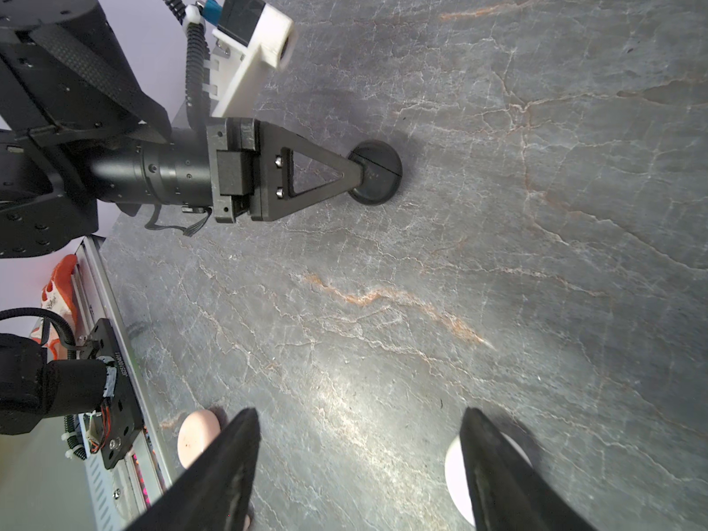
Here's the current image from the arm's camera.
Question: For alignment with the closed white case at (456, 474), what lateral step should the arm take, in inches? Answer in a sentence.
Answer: The lateral move that lines the hand up with the closed white case at (456, 474) is 2.3 in right.

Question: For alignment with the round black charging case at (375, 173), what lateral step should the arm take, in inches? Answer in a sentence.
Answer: The lateral move that lines the hand up with the round black charging case at (375, 173) is 0.7 in right.

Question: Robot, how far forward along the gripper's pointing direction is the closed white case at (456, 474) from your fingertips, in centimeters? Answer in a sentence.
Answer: The gripper's remaining advance to be level with the closed white case at (456, 474) is 4.0 cm.

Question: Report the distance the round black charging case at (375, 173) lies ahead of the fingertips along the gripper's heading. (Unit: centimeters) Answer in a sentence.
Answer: For the fingertips to be even with the round black charging case at (375, 173), the arm must advance 19.4 cm.

